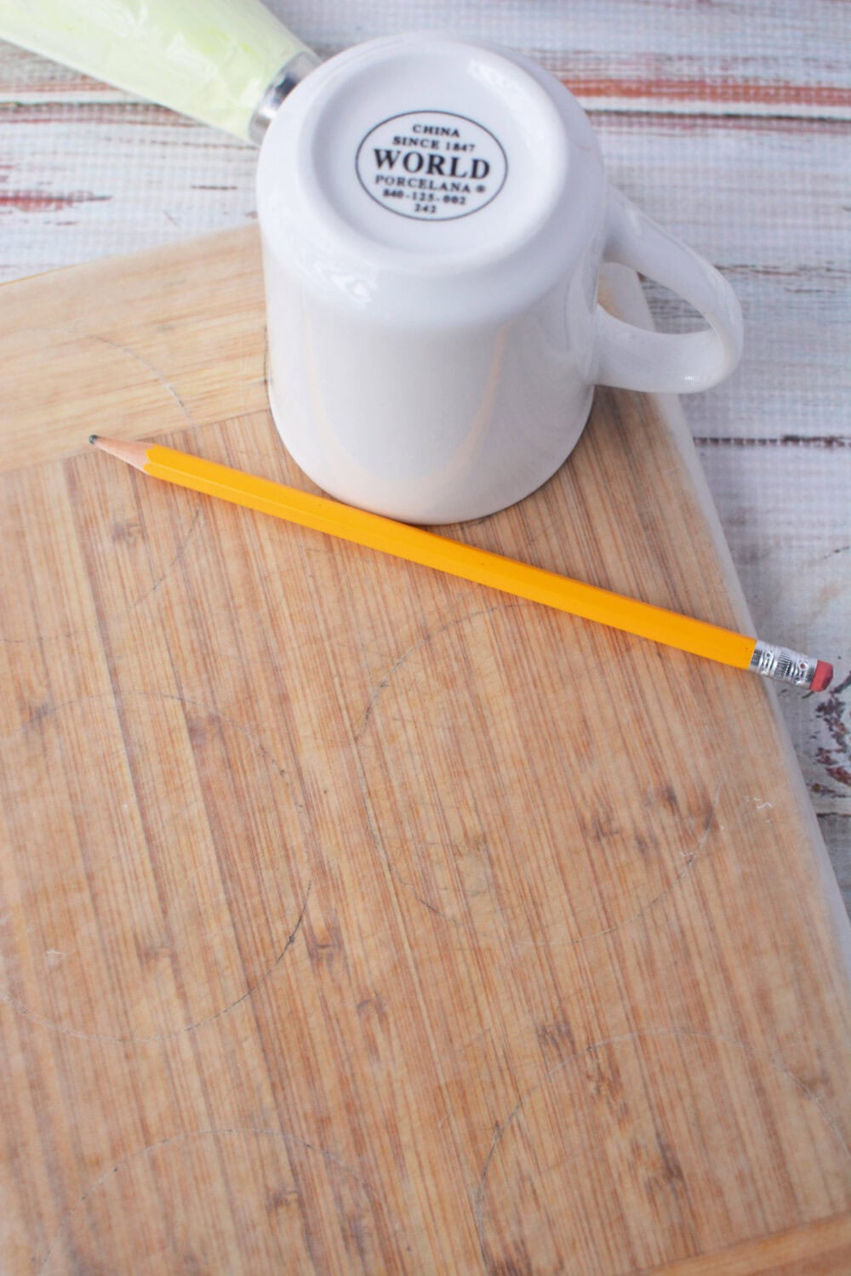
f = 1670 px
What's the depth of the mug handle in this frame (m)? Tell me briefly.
That's 0.406 m.
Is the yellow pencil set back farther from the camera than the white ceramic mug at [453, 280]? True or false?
True.
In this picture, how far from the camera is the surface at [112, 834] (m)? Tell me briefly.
That's 0.392 m.
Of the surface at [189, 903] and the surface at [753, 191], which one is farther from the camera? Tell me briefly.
Probably the surface at [753, 191].
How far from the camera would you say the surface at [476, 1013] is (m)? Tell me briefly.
The camera is 0.381 m from the surface at [476, 1013].
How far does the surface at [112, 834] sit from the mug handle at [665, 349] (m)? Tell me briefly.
Just about 0.177 m.
